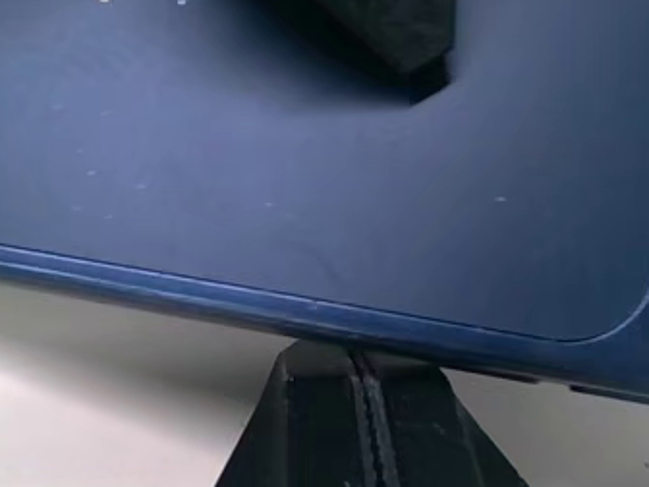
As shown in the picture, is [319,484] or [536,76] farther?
[536,76]

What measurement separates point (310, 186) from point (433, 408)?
0.091ft

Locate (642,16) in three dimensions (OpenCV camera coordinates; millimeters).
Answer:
(35, -25, 89)

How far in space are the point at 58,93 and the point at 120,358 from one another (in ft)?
0.133

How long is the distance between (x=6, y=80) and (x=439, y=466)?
0.067 m

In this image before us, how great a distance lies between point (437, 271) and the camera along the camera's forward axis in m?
0.083

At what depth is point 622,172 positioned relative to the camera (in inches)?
3.37

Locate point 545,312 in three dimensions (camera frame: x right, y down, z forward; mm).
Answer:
(23, 7, 82)

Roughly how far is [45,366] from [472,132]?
0.233 feet

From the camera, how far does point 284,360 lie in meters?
0.083

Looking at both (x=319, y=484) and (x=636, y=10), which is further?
(x=636, y=10)

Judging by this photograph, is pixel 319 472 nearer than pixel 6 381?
Yes

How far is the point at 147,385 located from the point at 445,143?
0.056 meters

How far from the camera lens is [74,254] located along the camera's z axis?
8.6 centimetres

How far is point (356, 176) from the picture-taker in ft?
0.282

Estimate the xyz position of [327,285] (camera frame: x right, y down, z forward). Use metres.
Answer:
(0.000, 0.005, 0.084)

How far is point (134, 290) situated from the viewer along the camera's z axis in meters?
0.085

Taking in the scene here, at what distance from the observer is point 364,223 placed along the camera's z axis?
85mm

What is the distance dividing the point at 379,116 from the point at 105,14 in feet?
0.115

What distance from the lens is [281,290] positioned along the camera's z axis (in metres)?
0.084

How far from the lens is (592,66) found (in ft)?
0.290
